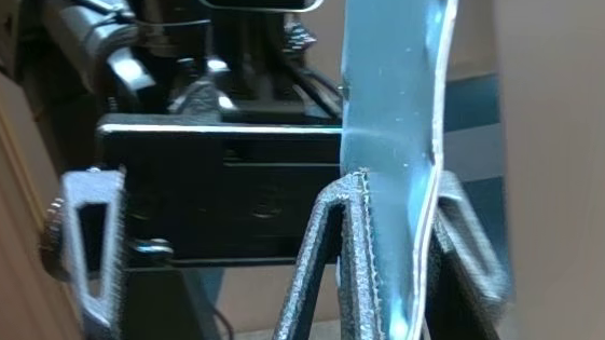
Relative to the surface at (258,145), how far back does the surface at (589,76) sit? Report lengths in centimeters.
~51 centimeters.
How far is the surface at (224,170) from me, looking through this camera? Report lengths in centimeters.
~24 centimeters.
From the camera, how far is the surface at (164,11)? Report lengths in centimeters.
~32 centimeters.
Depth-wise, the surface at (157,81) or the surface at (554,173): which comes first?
The surface at (157,81).
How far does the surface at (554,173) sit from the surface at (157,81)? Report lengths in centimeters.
~71 centimeters.
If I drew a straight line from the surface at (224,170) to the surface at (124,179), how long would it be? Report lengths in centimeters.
~3 centimeters.
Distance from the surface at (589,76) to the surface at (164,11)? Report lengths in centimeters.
~57 centimeters.
